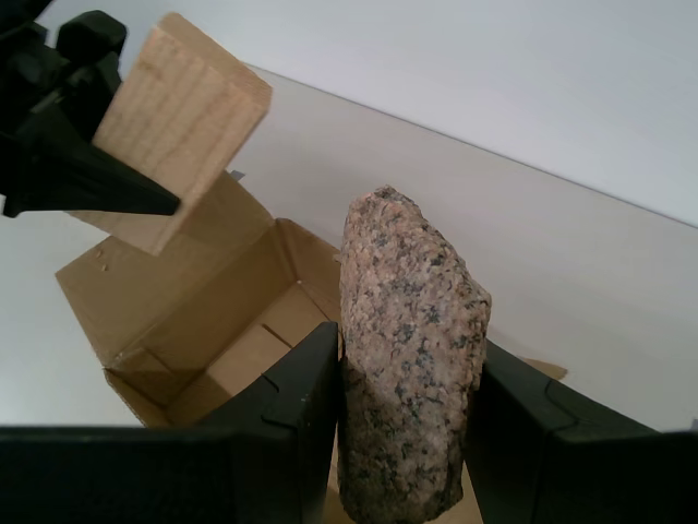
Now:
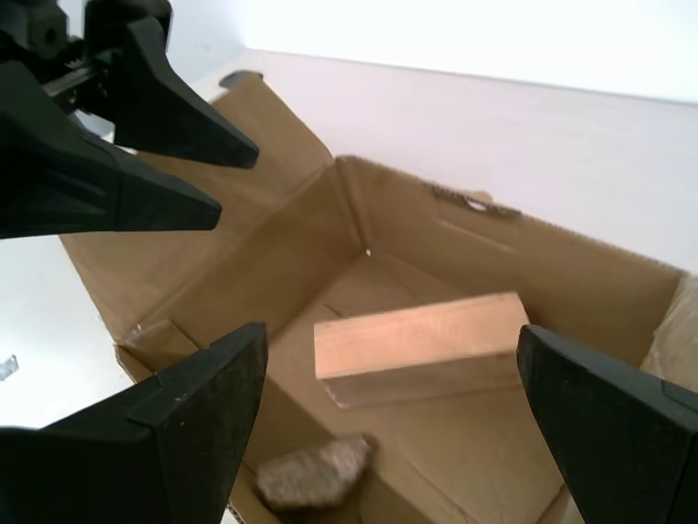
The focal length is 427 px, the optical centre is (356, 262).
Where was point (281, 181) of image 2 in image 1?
[232, 240]
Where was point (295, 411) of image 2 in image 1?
hidden
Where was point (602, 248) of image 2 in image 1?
hidden
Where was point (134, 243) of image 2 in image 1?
[118, 294]
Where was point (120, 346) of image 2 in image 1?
[107, 369]
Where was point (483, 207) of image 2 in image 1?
hidden
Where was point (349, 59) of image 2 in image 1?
[295, 82]
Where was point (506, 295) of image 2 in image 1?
hidden
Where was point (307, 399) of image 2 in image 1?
hidden
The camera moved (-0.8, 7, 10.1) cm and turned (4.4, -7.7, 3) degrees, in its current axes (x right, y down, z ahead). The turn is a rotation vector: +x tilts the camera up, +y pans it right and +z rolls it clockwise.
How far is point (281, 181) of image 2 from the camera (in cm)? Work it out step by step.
Same point in image 1: (232, 240)
Lens distortion: small
With the camera's turn undone = (232, 240) rotated by (-4.4, 7.7, -3) degrees = (292, 278)
Shift in y = 278 − 181 = 97 px
Pixels from centre = 278 − 262 = 16 px
Depth = (focal length × move down − pixels from centre × move ahead) / shift = (427 × 7 − 16 × 10.1) / 97 = (2989 − 161.6) / 97 = 2827.4 / 97 = 29.1 cm
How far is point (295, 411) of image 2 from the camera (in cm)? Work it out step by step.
Same point in image 1: hidden, so can't triangulate
Estimated depth ≈ 29.7 cm
